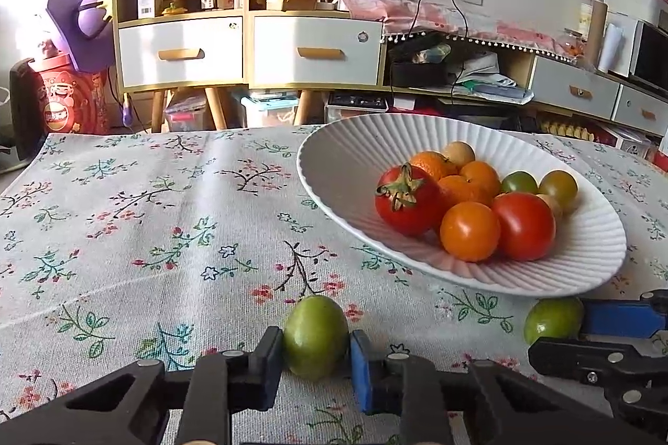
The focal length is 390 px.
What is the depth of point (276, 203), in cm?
24.7
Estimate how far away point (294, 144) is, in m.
0.33
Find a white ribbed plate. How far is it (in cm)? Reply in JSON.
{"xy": [342, 160], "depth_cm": 24.1}
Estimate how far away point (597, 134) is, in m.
1.25
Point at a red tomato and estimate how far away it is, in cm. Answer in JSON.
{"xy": [528, 226], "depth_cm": 17.4}
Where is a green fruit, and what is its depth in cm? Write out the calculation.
Position in the image: (316, 333)
Edges: (316, 295), (316, 380)
Size in the image = 380 - 295 = 85 px
Actual size ≈ 3.2 cm
Distance from the camera = focal length * actual size / size in the image = 390 * 3.2 / 85 = 14.7 cm
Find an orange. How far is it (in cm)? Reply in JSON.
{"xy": [476, 169], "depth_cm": 24.0}
